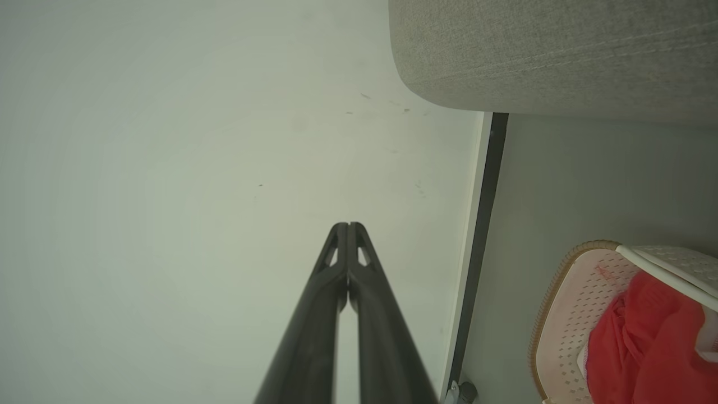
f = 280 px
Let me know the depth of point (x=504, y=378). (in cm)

It's about 72.4 centimeters away.

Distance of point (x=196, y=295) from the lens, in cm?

Roughly 72.4 centimeters.

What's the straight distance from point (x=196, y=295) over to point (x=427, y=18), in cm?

I'd say 80.0 centimeters.

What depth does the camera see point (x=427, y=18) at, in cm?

It's roughly 26.8 centimeters from the lens.

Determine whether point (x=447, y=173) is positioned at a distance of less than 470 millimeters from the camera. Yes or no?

no

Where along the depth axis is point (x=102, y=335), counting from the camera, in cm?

73.3 centimeters from the camera.

